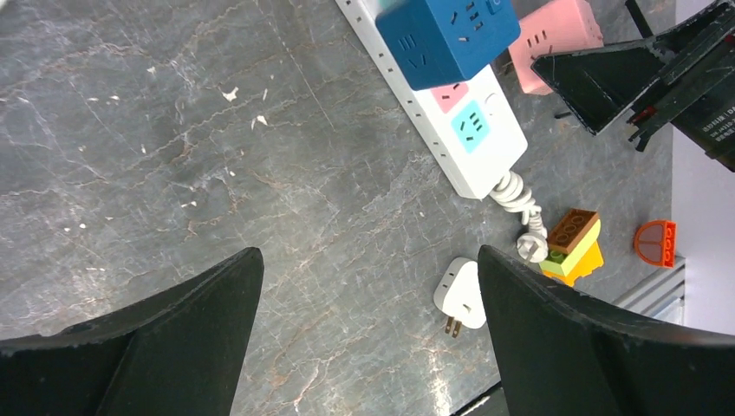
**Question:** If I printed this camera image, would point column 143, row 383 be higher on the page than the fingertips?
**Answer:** No

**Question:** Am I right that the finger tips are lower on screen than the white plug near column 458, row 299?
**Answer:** No

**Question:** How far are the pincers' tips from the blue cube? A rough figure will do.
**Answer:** ~15 cm

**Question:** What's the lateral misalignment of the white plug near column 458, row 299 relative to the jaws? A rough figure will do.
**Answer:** Right 8 cm

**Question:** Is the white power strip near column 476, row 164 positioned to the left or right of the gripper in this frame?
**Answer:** Right

